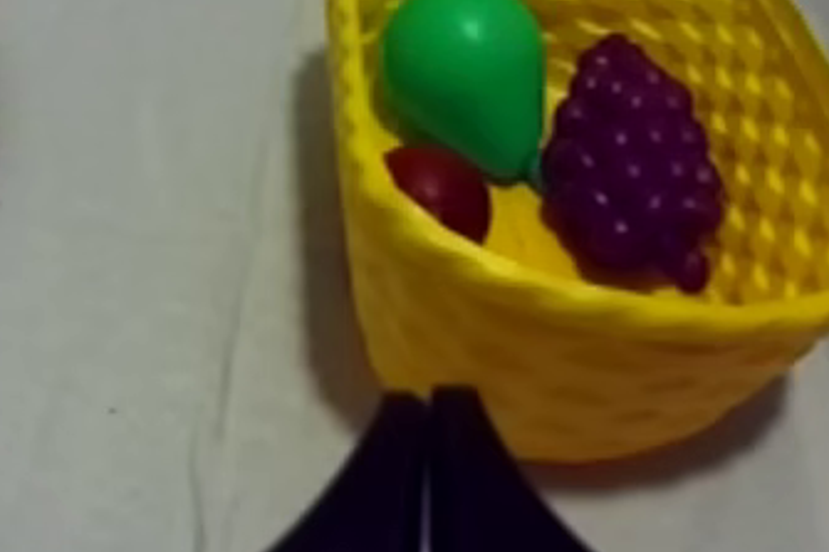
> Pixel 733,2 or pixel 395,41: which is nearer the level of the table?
pixel 395,41
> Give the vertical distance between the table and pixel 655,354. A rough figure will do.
around 8 centimetres
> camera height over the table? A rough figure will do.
around 26 centimetres
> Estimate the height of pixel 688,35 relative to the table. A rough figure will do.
around 5 centimetres
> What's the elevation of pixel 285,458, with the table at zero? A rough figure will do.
around 0 centimetres
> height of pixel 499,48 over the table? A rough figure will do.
around 6 centimetres
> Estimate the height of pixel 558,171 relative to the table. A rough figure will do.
around 2 centimetres
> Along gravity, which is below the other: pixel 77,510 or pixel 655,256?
pixel 77,510
